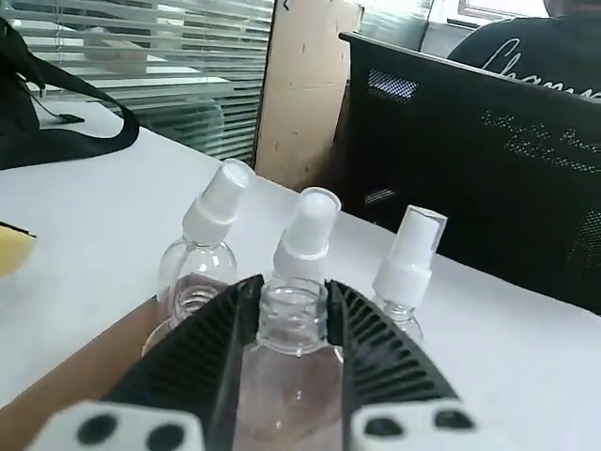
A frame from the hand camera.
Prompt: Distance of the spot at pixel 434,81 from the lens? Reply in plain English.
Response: Looking through the camera, the spot at pixel 434,81 is about 489 millimetres away.

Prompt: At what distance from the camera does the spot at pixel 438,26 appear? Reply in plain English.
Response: The picture puts the spot at pixel 438,26 at a depth of 1820 millimetres.

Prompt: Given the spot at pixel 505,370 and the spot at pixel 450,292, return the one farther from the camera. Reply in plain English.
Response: Measured from the camera, the farther of the spot at pixel 505,370 and the spot at pixel 450,292 is the spot at pixel 450,292.

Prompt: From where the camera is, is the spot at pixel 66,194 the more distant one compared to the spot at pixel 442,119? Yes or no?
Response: No

